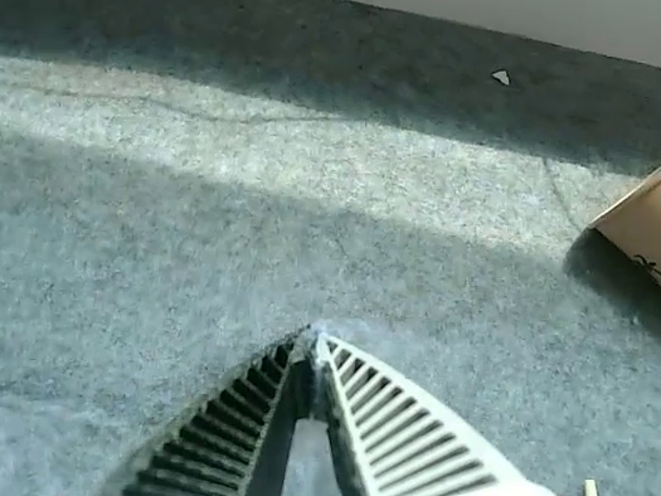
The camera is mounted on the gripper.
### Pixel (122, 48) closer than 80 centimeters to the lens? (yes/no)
yes

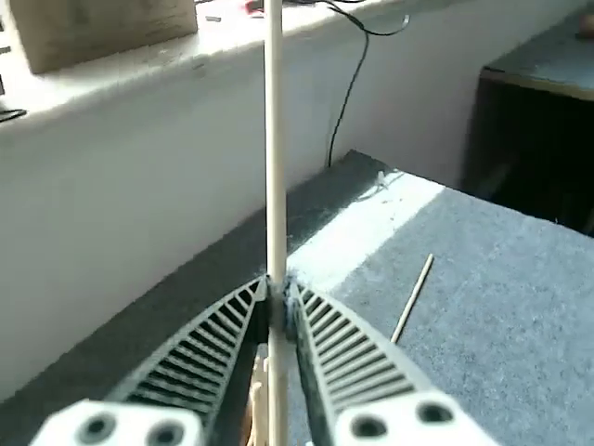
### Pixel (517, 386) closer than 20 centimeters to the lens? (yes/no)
no

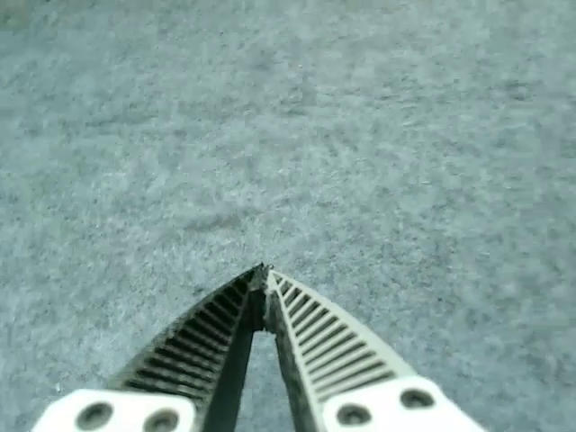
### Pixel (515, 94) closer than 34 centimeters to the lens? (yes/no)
yes

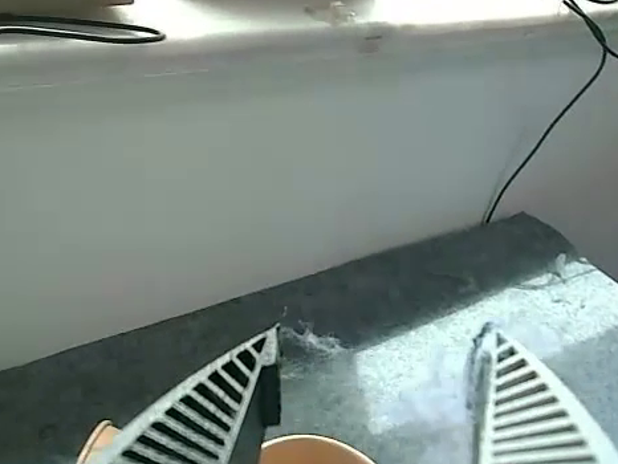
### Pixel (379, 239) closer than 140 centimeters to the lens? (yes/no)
yes

